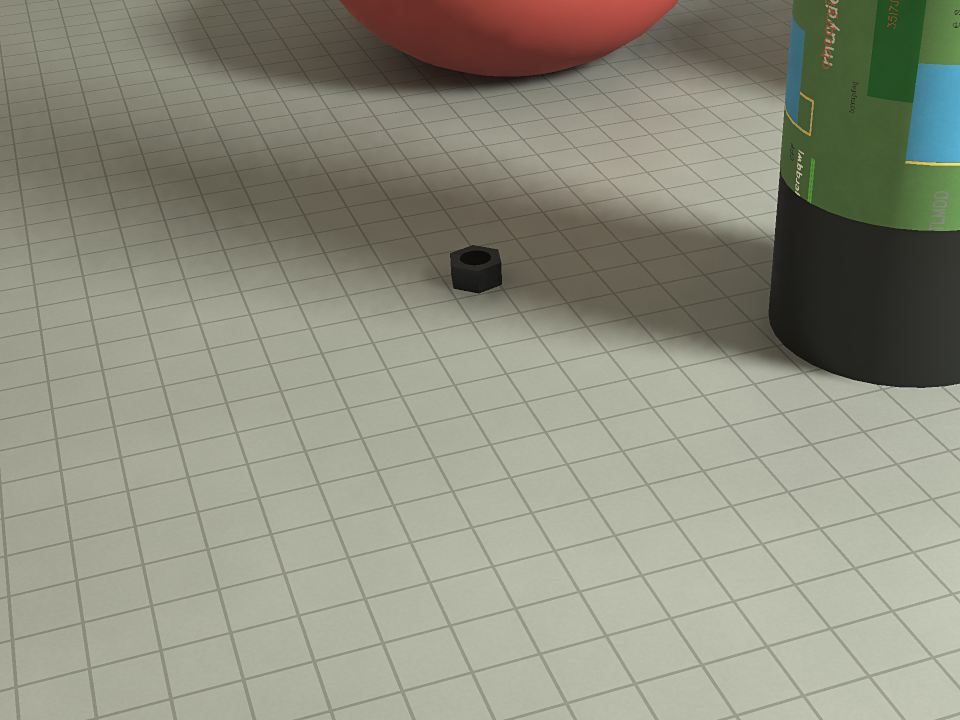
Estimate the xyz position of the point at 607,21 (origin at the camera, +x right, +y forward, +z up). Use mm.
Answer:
(42, 459, 110)

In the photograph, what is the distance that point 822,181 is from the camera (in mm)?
308

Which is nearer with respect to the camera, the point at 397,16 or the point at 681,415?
the point at 681,415

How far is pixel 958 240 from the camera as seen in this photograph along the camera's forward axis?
30.1 cm

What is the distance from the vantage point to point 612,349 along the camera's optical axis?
1.116 feet

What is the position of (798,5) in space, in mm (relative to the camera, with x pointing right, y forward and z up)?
(68, 302, 76)

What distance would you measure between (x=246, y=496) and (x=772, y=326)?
5.33 inches

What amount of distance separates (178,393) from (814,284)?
0.150m

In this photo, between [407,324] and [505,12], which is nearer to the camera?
[407,324]

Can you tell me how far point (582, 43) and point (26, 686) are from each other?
292 millimetres

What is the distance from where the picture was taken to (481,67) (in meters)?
0.478

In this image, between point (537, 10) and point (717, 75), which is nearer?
point (537, 10)

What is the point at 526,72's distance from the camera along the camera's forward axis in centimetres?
48.4

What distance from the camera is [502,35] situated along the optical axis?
0.455 metres

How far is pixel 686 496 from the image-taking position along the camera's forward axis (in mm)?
290

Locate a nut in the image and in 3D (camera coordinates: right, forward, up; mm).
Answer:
(476, 269), at (-1, 363, 23)

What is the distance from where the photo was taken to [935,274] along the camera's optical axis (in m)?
0.305
